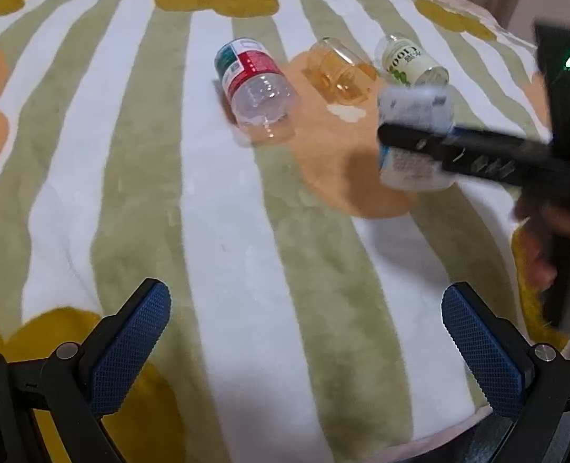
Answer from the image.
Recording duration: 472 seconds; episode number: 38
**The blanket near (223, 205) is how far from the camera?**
Estimated at 0.251 m.

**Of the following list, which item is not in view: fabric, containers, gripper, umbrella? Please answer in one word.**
Umbrella

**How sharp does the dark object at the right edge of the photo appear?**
Blurred and out of focus

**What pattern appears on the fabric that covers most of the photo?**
The fabric has green and white stripes with orange and yellow rounded patches.

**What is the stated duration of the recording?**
The stated duration of the recording is 472 seconds.

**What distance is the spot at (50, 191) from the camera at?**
I'd estimate 0.228 m.

